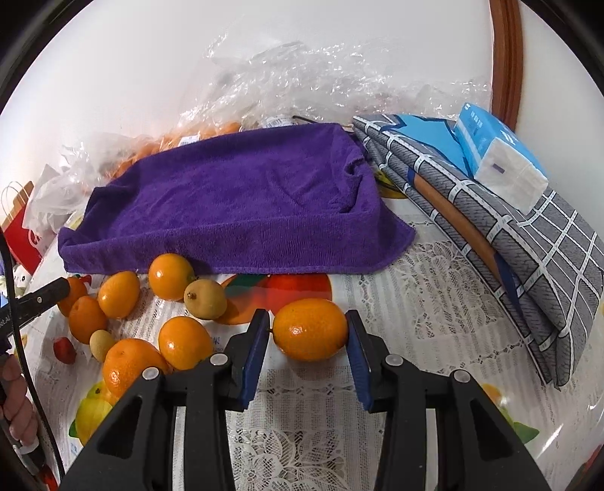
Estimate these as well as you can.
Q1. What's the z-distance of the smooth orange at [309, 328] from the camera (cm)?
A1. 10.1cm from the camera.

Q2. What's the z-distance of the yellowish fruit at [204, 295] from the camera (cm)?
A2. 12.6cm from the camera.

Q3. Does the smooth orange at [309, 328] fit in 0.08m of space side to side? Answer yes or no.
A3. yes

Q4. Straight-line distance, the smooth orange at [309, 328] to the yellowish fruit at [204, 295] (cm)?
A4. Just about 6.7cm.

